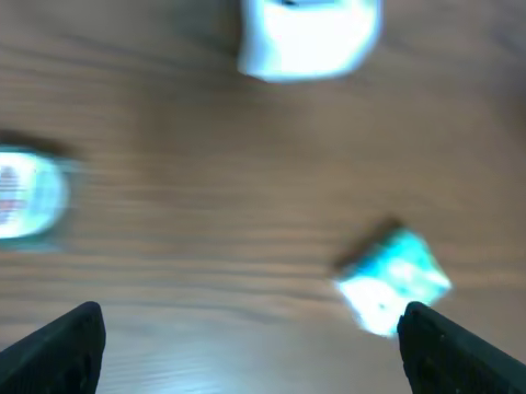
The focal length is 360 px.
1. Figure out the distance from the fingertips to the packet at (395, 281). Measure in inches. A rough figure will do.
9
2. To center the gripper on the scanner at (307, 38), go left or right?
right
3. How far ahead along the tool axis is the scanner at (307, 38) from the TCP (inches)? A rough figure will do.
8
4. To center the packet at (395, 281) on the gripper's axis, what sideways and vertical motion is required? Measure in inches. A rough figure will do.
right 5, down 5
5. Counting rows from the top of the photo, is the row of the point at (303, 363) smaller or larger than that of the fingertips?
larger
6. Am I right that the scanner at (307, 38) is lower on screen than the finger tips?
no
